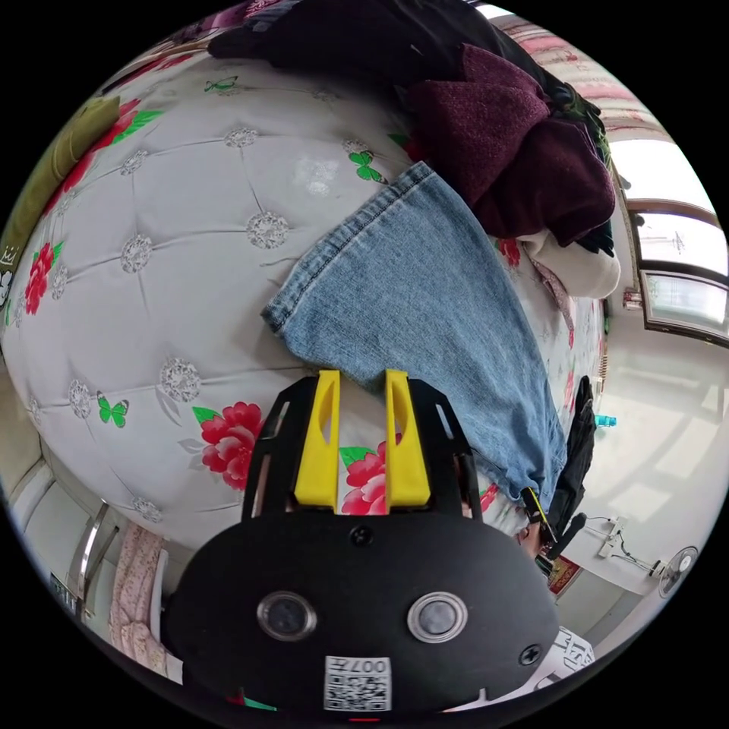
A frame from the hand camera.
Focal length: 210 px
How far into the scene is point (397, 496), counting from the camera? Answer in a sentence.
Along the camera's viewing axis, point (397, 496) is 6.2 cm out.
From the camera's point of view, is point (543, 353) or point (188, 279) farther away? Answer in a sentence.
Ranking point (188, 279) and point (543, 353) by depth, the farther comes out as point (543, 353).
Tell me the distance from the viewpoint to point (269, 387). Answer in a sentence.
In this image, the depth of point (269, 387) is roughly 15.2 cm.
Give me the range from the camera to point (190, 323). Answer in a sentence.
The depth of point (190, 323) is 12.0 cm.
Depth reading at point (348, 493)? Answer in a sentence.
Point (348, 493) is at a depth of 19.4 cm.
